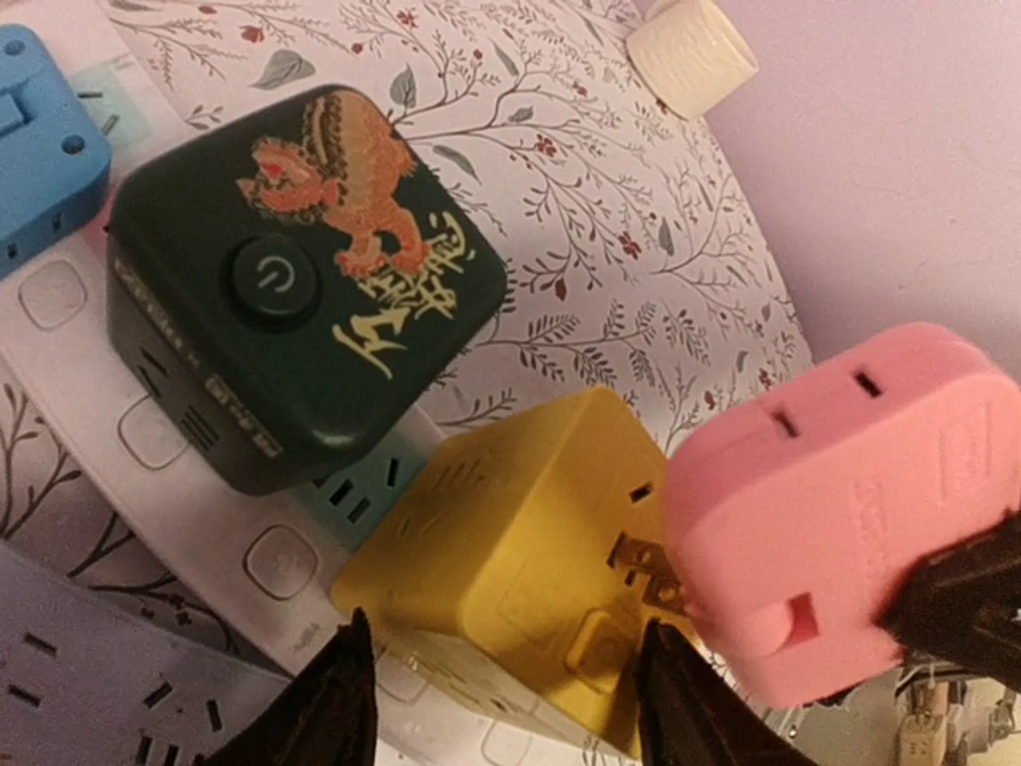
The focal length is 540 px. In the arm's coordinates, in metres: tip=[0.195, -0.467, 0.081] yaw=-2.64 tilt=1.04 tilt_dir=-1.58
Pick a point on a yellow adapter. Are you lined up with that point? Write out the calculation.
Yellow adapter: pixel (511, 559)
Where the gripper would land if lowered straight down: (507, 650)
Error right in the picture: about -0.011 m
Error up in the picture: about 0.016 m
Picture right, in the arm's axes = (cos(yaw), sin(yaw)) = (cos(-2.64), sin(-2.64)) = (-0.877, -0.481)
Picture up, in the arm's axes = (-sin(yaw), cos(yaw)) = (0.481, -0.877)
Move = error right * picture right + error up * picture up = -0.011 * (-0.877, -0.481) + 0.016 * (0.481, -0.877) = (0.017, -0.009) m
Target = tip + move = (0.195, -0.467) + (0.017, -0.009) = (0.212, -0.476) m
Distance to move = sqrt(0.017^2 + (-0.009)^2) = 0.019 m
Lined up (within 0.02 m)? 0.019 < 0.02, so yes
